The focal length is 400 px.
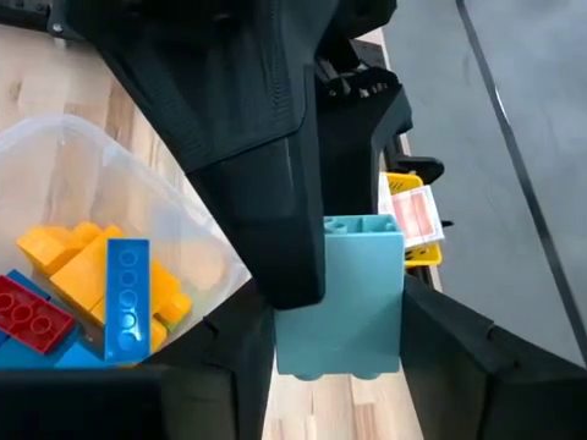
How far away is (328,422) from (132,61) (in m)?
0.39

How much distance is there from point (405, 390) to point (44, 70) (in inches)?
21.10

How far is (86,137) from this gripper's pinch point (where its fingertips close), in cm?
24.7

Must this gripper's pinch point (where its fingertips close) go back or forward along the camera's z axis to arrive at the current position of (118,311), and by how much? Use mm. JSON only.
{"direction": "forward", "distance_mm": 196}

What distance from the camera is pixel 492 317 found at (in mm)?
1570

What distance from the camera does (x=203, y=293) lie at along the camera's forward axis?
14.83 inches

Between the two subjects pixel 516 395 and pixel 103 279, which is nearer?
pixel 516 395

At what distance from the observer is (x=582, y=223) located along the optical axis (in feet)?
6.51

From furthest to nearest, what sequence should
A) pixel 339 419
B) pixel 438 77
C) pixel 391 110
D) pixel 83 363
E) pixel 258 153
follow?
pixel 438 77 → pixel 339 419 → pixel 83 363 → pixel 391 110 → pixel 258 153

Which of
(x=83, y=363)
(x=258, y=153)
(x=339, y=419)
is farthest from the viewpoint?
(x=339, y=419)

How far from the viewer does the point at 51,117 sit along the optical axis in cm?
27.7

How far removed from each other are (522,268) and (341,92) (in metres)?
1.89

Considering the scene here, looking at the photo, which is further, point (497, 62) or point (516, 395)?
point (497, 62)

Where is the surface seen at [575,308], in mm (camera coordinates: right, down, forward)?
(1250, 393, 1730)

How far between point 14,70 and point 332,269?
501mm

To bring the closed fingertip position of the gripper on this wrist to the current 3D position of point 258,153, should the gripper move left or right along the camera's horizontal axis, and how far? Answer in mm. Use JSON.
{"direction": "left", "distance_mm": 19}

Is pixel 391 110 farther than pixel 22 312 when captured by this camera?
No

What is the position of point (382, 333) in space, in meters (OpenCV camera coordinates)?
(0.021, 0.027, 0.095)

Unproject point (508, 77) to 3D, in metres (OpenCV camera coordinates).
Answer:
(1.265, -0.840, 2.316)

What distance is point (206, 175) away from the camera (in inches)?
3.33

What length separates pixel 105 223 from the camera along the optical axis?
1.288 ft

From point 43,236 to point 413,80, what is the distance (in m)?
2.03

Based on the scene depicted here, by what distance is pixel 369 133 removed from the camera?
13.3 centimetres

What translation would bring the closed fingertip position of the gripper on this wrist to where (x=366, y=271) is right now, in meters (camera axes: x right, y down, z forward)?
(0.005, -0.007, -0.018)

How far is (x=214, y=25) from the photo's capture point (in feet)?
0.28

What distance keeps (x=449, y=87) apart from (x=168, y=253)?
2.11 m

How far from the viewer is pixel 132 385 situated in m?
0.04
